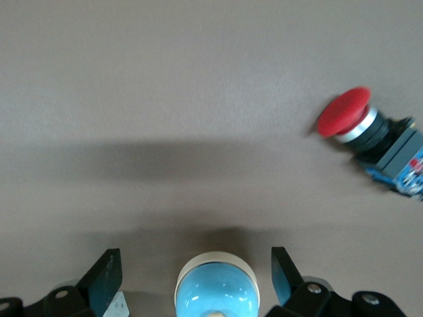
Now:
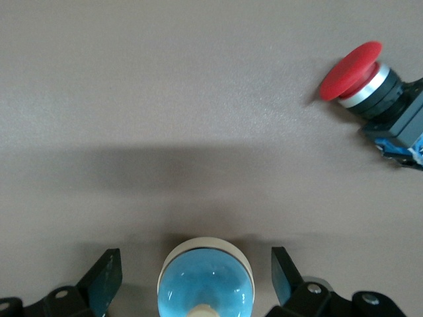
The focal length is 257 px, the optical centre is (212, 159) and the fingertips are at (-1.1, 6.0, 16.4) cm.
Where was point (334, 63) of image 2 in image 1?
[330, 99]
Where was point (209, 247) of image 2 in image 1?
[219, 261]
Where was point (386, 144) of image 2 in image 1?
[374, 173]
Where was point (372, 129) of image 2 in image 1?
[363, 160]
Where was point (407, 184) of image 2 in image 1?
[392, 206]
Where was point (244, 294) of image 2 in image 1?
[250, 302]
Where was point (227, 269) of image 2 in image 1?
[235, 280]
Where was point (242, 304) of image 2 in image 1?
[249, 310]
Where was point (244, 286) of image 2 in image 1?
[250, 294]
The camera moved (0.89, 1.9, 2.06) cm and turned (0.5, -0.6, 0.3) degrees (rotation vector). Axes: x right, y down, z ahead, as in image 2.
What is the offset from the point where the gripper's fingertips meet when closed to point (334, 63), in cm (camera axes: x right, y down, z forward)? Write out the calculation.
Same point in image 1: (330, 99)
Lens distortion: small
With the camera's turn undone = (330, 99) rotated by (-0.5, 0.6, -0.3) degrees = (333, 100)
Disparity in y = 100 - 63 = 37 px
Pixels from centre = 100 - 159 = -59 px
Depth = (focal length * move down - pixels from centre * move ahead) / disparity = (257 * 1.9 - (-59) * 2.06) / 37 = (488.3 - (-121.54)) / 37 = 609.84 / 37 = 16.5 cm
Right of the camera: about 7.9 cm
Down from the camera: about -6.3 cm
Offset = (right, down, depth) - fingertips = (7.9, -6.3, 16.5) - (-1.1, 6.0, 16.4) = (9.0, -12.3, 0.1) cm
Between the fingers? no
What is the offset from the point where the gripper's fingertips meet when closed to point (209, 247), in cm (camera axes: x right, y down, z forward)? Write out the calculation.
Same point in image 1: (219, 261)
Lens distortion: small
With the camera's turn undone = (219, 261) rotated by (-0.5, 0.6, -0.3) degrees = (222, 264)
Disparity in y = 264 - 247 = 17 px
Pixels from centre = 264 - 159 = 105 px
Depth = (focal length * move down - pixels from centre * move ahead) / disparity = (257 * 1.9 - 105 * 2.06) / 17 = (488.3 - 216.3) / 17 = 272 / 17 = 16.0 cm
Right of the camera = (x - centre x) * depth / focal length = (209 - 212) * 16.0 / 257 = -0.2 cm
Down from the camera = (y - centre y) * depth / focal length = (247 - 159) * 16.0 / 257 = 5.5 cm
Offset = (right, down, depth) - fingertips = (-0.2, 5.5, 16.0) - (-1.1, 6.0, 16.4) = (0.9, -0.5, -0.4) cm
Between the fingers? yes
